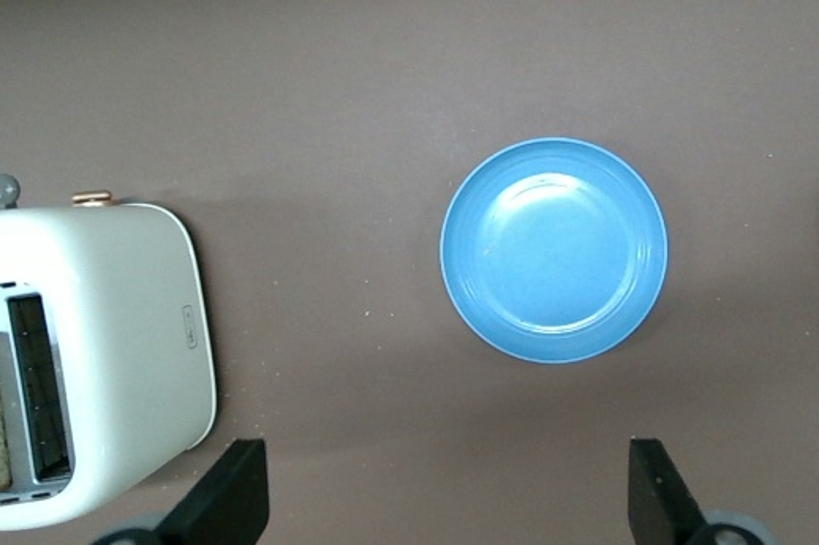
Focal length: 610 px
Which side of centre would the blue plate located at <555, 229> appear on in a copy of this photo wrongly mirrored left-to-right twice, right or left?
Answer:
right
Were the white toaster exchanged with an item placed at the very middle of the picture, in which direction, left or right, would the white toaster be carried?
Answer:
right
